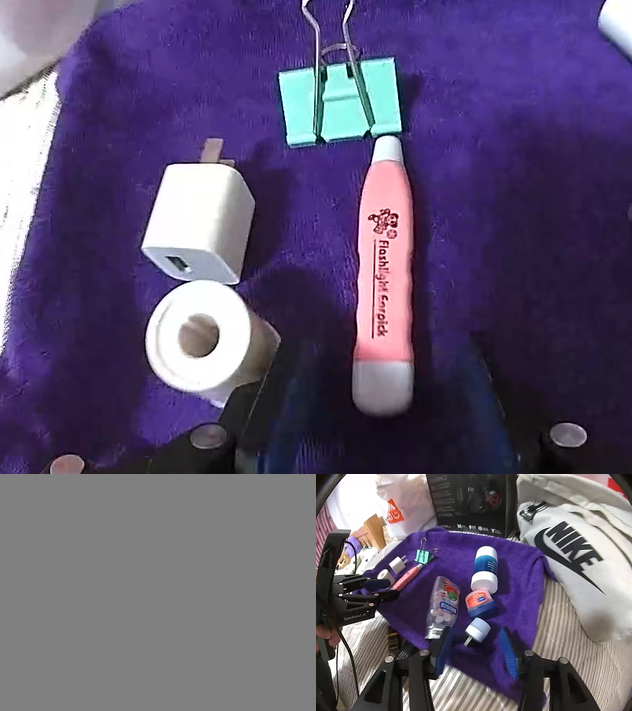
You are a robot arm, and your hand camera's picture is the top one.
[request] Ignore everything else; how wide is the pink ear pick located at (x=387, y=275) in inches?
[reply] 0.6
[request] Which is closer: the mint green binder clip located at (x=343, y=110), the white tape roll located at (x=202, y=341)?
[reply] white tape roll
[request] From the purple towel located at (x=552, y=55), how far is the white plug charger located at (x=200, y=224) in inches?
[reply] 6.1
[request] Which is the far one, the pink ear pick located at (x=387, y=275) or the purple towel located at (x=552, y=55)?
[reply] purple towel
